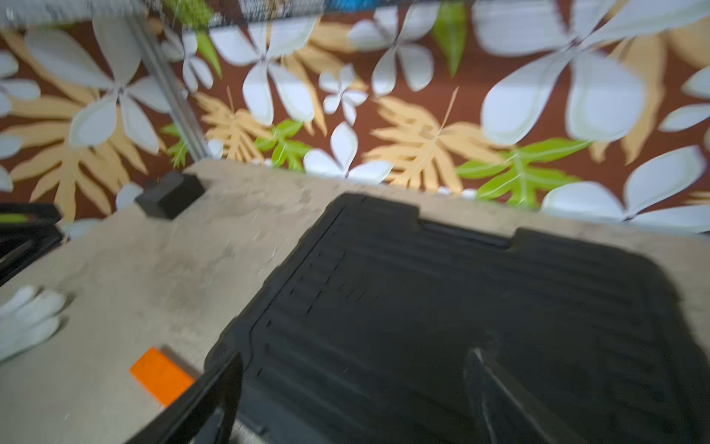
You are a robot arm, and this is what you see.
- fingertips to the orange block at (161,376): 29 cm
